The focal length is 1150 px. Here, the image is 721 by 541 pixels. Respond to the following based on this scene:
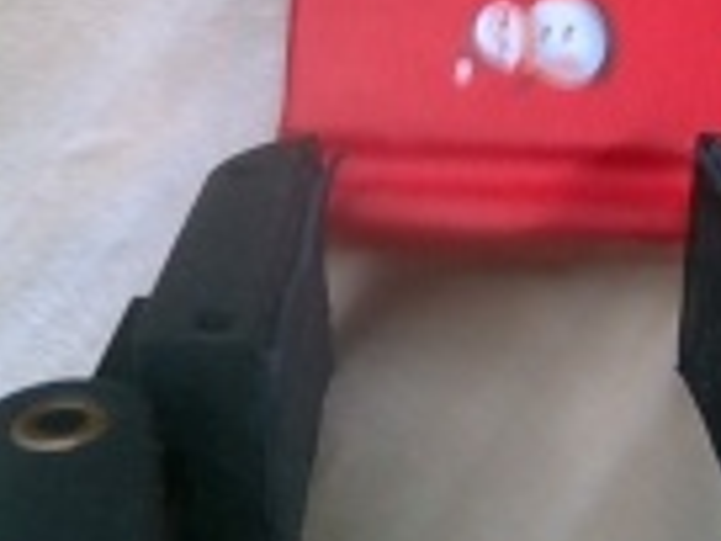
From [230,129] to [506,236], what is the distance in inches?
1.81

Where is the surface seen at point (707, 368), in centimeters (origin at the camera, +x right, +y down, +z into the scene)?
(2.8, 0.8, 9.2)

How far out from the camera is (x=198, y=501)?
0.239 feet

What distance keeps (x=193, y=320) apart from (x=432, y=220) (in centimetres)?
2.8

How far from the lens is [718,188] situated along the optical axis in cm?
8.7

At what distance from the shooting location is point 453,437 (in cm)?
12.1

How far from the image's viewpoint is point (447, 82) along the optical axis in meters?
0.095

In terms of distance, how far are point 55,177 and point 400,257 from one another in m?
0.038

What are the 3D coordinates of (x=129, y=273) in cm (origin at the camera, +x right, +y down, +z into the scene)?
(-2.4, 0.0, 12.3)

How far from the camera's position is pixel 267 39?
133 mm

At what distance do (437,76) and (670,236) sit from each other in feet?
0.077

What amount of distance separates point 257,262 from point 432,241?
2.2cm

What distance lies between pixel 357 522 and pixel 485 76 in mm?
48

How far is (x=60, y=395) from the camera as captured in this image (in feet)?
0.233

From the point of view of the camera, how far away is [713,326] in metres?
0.090

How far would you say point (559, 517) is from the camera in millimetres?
119

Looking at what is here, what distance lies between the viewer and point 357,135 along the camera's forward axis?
3.72 inches

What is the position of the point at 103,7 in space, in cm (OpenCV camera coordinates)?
(-3.0, -3.1, 13.3)
